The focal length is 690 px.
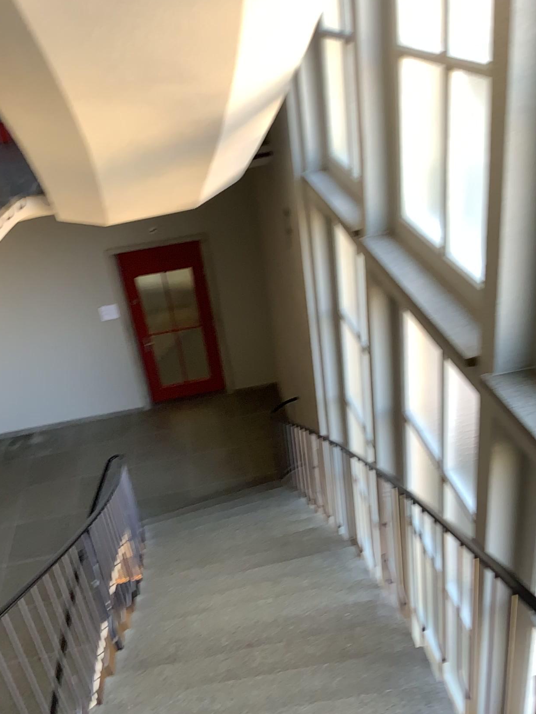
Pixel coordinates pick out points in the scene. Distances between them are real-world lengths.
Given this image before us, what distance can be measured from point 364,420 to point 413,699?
7.02 ft

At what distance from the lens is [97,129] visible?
3570 mm

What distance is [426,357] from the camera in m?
4.02

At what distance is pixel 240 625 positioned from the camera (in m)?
3.93

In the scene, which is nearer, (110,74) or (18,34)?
(18,34)

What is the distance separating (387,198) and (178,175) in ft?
5.38

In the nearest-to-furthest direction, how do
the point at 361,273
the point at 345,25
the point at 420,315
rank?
1. the point at 420,315
2. the point at 345,25
3. the point at 361,273

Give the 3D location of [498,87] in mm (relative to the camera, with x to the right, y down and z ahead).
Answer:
(705, -825, 2125)

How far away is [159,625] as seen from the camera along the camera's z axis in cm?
410

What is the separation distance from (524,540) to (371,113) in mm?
2335

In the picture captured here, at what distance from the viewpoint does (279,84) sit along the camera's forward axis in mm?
3756

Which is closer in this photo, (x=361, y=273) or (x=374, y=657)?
(x=374, y=657)

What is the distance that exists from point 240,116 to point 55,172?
1242 mm

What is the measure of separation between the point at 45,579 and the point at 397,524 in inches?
77.6

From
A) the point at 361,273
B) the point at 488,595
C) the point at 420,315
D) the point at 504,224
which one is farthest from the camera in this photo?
the point at 361,273

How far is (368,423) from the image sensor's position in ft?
15.4

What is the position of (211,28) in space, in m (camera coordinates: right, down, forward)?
(-0.22, -1.30, 2.76)

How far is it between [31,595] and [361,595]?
83.5 inches

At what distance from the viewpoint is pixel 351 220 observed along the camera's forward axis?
14.6 feet

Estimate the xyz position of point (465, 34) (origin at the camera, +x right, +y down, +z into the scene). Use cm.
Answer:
(75, -121, 262)

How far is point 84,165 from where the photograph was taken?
4198 millimetres

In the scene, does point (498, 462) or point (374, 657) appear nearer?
point (498, 462)

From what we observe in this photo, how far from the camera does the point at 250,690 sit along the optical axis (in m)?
3.16
